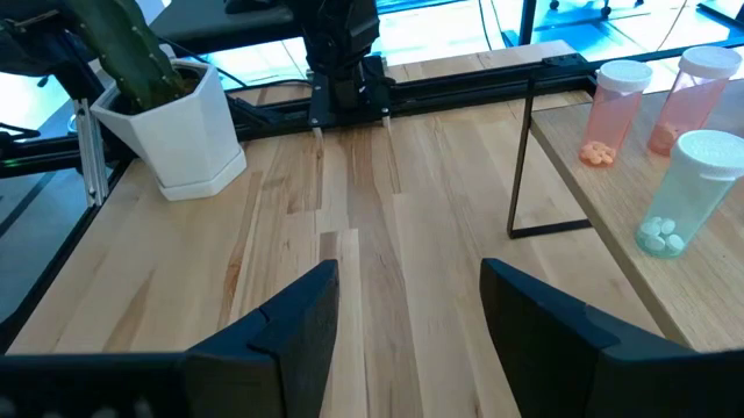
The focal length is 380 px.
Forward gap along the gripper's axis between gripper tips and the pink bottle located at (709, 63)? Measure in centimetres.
About 12.3cm.
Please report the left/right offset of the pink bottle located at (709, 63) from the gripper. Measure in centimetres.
17.0cm to the right.
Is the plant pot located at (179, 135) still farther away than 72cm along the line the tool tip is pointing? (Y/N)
N.
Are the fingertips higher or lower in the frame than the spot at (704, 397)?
Higher.
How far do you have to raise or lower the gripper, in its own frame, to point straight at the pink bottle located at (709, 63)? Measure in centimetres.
5.9cm up.
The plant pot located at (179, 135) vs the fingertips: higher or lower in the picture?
Higher.
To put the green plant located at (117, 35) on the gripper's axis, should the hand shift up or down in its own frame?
Up.
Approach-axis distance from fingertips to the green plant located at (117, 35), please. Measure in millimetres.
About 315mm.
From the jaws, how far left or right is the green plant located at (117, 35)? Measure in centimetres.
27.4cm to the left.
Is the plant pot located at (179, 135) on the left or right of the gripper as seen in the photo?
Left.
